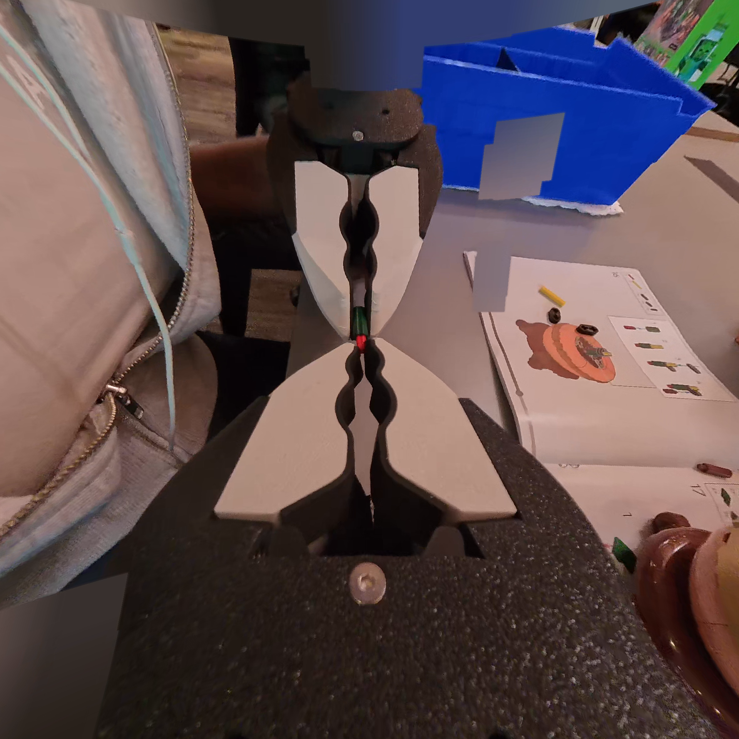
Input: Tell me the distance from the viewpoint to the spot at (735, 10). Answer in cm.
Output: 54.3
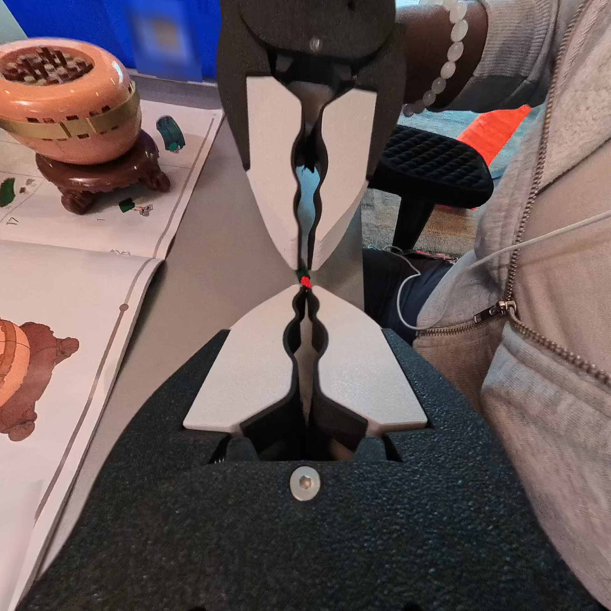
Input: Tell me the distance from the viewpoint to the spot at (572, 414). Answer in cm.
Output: 11.4
